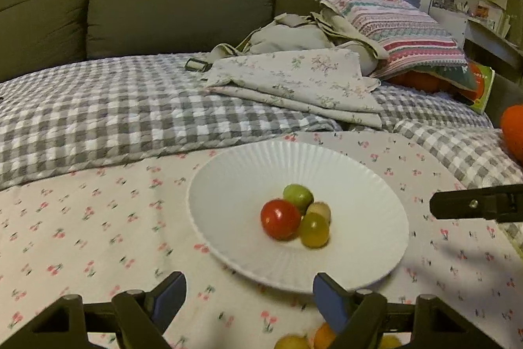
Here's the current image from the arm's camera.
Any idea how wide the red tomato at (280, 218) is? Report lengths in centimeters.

3.8

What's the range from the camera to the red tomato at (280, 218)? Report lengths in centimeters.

26.4

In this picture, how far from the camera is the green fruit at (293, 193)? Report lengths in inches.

11.8

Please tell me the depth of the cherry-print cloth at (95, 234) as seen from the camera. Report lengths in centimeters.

26.8

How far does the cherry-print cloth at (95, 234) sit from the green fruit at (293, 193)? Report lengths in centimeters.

20.9

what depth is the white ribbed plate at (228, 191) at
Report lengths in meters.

0.297

